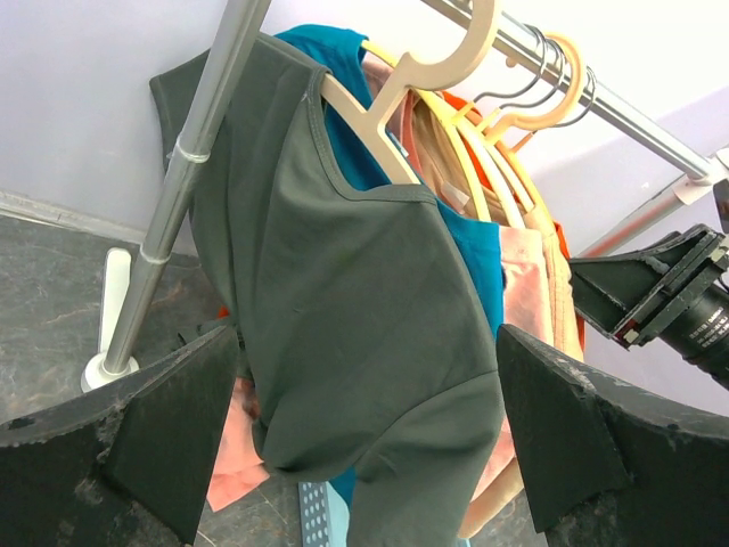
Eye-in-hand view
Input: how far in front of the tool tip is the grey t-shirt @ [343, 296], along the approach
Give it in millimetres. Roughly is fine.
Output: 119
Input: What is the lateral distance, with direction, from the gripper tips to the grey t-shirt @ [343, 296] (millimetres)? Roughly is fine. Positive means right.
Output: -18
